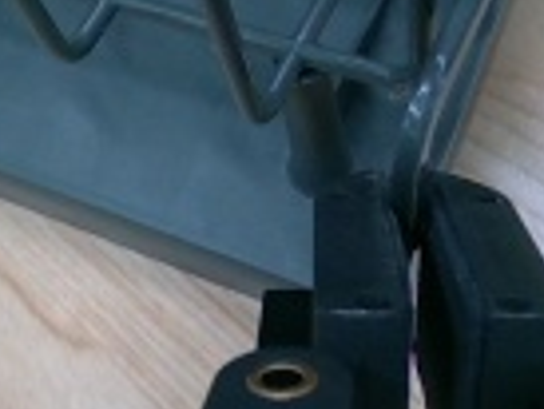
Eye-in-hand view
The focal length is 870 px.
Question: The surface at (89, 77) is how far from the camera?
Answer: 14.3 cm

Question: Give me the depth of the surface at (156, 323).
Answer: 14.4 cm

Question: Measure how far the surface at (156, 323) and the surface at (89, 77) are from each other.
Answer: 4.2 cm

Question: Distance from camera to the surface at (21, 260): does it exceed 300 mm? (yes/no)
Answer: no

